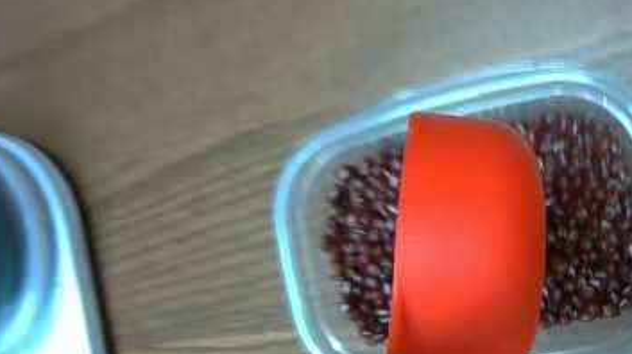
Estimate the camera's range to the spot at <74, 220>. (in centimeters) Just the number. Answer: 39.1
Which sits further from the lens, the spot at <92, 308> or the spot at <434, 29>? Answer: spot at <92, 308>
Tell me the distance from the viewpoint to the spot at <312, 231>. (in centimeters) Just the number. Answer: 26.0
What is the depth value of the spot at <196, 202>, in centimeters? Just the number. Answer: 36.4
What distance separates the spot at <283, 301> from the camera, in centimeters? Just the number. Answer: 33.6
